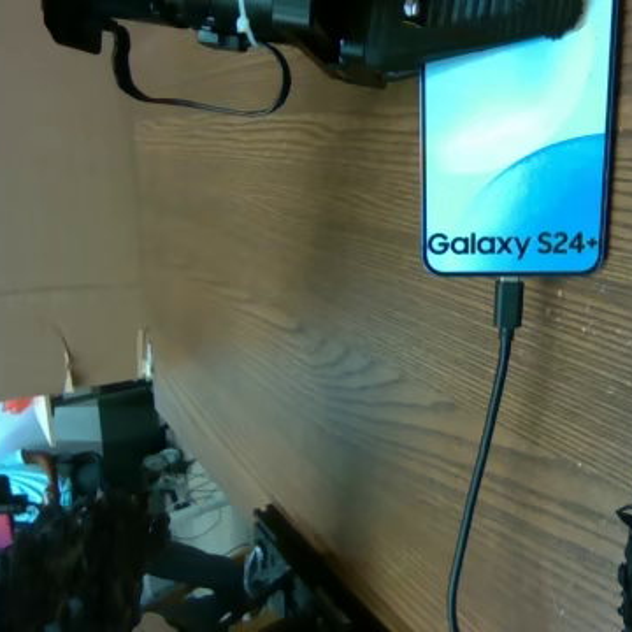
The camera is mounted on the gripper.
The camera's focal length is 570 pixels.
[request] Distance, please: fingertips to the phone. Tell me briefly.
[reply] Measured at the fingertips, my distance to the phone is 201 mm.
